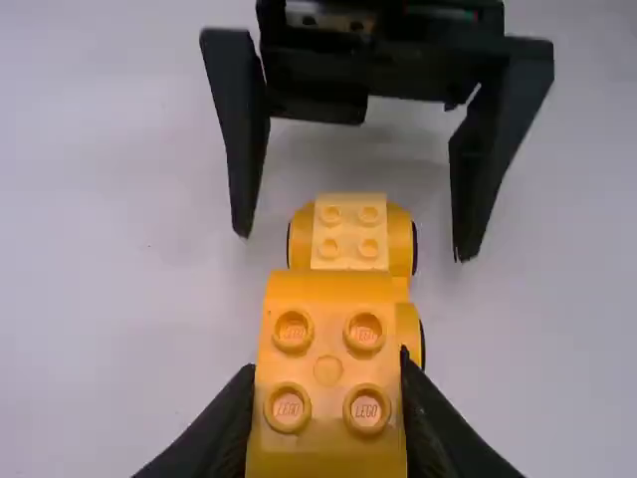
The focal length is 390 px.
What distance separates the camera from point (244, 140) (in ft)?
0.493

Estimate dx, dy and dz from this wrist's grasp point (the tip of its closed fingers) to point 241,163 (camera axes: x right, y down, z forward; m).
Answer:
(-0.034, -0.065, 0.057)

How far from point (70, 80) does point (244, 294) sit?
238 millimetres

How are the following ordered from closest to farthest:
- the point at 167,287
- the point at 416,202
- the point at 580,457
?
the point at 580,457, the point at 167,287, the point at 416,202

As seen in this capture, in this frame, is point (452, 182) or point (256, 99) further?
point (452, 182)

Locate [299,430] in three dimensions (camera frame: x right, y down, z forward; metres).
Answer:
(-0.006, 0.039, 0.080)

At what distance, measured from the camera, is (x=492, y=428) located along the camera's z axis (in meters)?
0.159

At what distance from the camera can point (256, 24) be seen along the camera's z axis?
1.049ft

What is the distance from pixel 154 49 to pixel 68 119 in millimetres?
91

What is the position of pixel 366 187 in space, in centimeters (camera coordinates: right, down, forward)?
(2.3, -3.2, 22.8)

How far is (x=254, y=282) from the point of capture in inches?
7.86

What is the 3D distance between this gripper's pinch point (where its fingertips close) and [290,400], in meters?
0.015

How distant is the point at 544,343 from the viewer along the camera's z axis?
0.177m

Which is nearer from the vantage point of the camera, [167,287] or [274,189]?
[167,287]

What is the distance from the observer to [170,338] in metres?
0.186

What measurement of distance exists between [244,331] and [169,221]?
82 mm

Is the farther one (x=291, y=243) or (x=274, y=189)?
(x=274, y=189)

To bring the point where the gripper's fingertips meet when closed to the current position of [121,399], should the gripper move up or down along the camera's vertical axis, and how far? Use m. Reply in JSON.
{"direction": "down", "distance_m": 0.036}

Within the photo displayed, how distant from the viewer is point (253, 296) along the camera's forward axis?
0.195 m

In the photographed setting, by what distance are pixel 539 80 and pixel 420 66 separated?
4.6 cm

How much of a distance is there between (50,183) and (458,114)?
265 mm

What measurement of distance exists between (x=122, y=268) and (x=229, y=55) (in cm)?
12.8

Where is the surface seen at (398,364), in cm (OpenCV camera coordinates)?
(1.6, 2.7, 8.6)

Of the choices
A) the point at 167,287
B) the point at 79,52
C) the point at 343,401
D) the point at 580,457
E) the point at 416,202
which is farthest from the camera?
the point at 79,52

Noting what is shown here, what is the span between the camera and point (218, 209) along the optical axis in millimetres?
225

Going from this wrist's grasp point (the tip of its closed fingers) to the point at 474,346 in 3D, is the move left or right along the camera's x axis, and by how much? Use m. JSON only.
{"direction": "right", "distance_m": 0.067}

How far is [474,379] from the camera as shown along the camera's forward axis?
0.170m
